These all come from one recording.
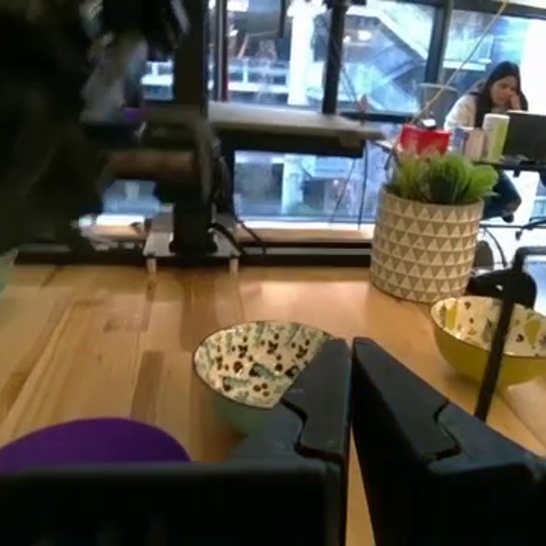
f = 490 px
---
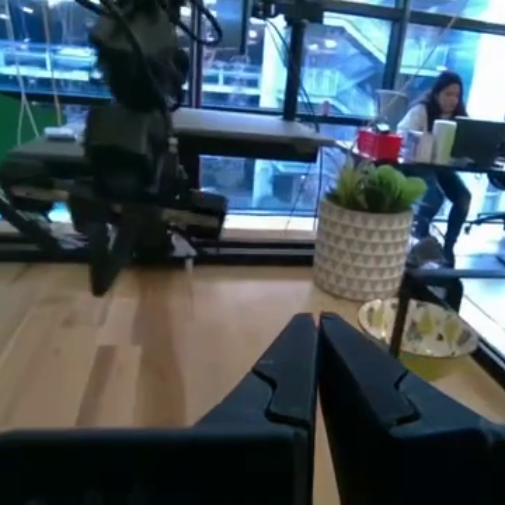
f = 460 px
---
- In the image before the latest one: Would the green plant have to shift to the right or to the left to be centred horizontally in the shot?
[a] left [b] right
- a
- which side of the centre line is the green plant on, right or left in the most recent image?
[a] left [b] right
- b
